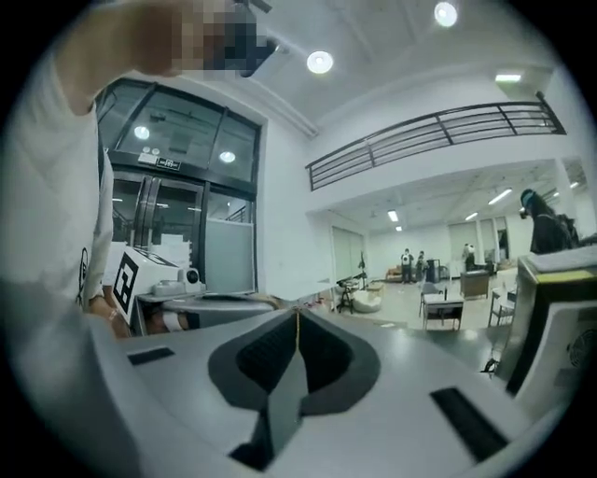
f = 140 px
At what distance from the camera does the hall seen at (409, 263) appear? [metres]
Depth: 5.67 m.
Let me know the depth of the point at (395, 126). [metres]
About 2.05 m.
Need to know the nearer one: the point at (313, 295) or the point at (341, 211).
The point at (313, 295) is nearer the lens.
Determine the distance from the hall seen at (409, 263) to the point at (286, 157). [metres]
That's roughly 6.91 m.
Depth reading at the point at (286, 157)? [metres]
The camera is 3.15 m from the point at (286, 157).
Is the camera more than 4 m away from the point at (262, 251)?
No.
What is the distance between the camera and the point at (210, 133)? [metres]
It's roughly 2.10 m from the lens.
